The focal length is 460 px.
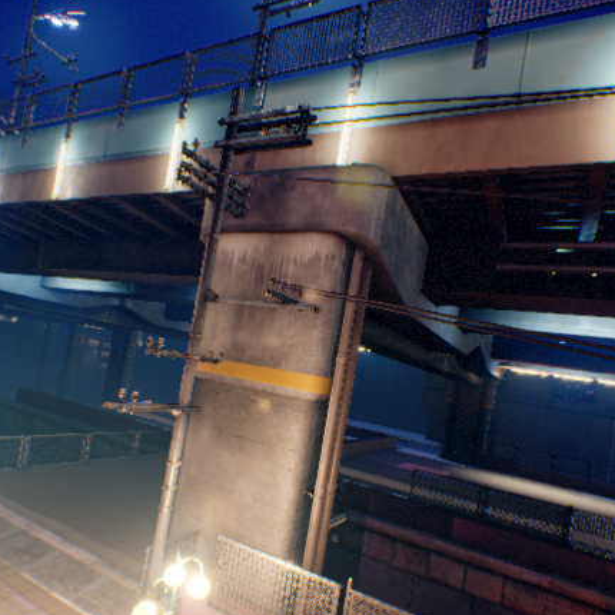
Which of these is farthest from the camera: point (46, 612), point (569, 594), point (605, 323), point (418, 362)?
point (418, 362)

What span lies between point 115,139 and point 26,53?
8.64 metres

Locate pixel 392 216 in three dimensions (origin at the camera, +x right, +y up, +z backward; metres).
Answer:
(1.74, 1.84, -9.95)

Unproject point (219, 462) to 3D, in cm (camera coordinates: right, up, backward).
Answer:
(-190, -334, -938)

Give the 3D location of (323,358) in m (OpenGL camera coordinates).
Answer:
(0.30, -1.03, -8.93)

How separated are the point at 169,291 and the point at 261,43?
1482cm

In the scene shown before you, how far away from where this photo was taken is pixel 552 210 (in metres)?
10.4

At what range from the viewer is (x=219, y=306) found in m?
10.1

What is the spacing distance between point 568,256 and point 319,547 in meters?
8.64

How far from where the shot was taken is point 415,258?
1174 cm

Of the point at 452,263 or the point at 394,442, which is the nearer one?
the point at 452,263

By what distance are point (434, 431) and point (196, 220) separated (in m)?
44.5

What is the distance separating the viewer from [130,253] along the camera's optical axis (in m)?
18.0

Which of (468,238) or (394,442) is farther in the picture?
(394,442)

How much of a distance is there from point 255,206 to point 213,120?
12.1ft

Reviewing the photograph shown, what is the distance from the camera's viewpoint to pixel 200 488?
9.46 meters

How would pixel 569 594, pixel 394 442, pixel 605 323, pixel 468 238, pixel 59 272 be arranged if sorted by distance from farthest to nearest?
1. pixel 394 442
2. pixel 59 272
3. pixel 605 323
4. pixel 569 594
5. pixel 468 238

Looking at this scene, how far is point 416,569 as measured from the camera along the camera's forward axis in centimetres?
1541

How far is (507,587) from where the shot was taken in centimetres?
1416

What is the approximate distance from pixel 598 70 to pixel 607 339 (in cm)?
990

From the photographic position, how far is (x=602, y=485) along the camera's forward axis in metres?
31.6

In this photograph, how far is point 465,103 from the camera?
9.32 metres

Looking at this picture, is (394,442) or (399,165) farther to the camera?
(394,442)
